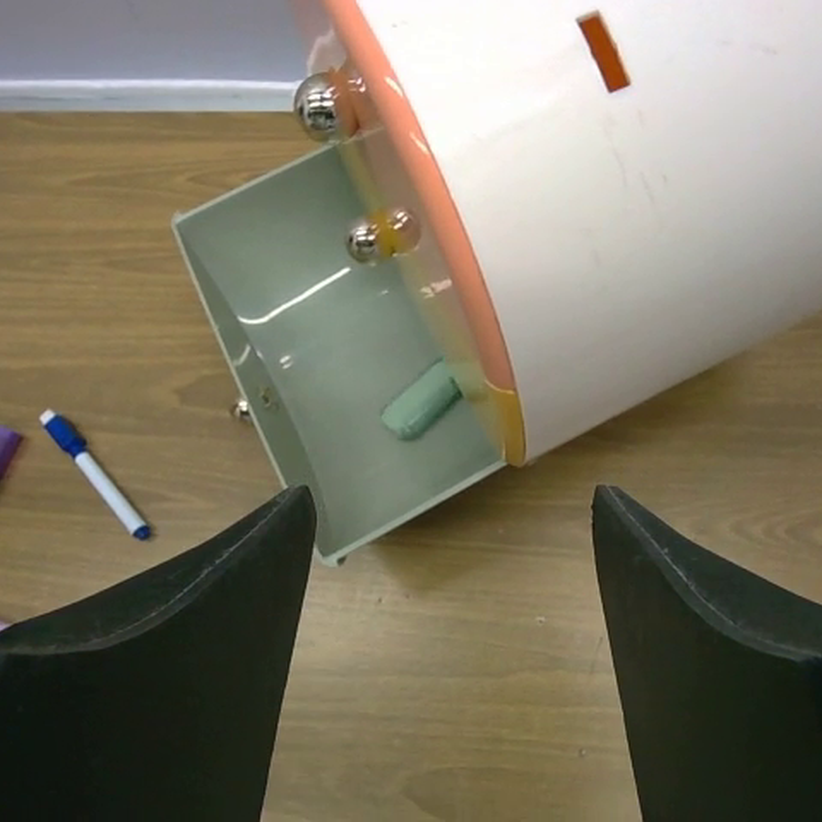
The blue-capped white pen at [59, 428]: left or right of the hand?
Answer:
Left, as far as I can tell.
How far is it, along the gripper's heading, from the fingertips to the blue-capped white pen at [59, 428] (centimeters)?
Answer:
18.5 cm along the approach axis.
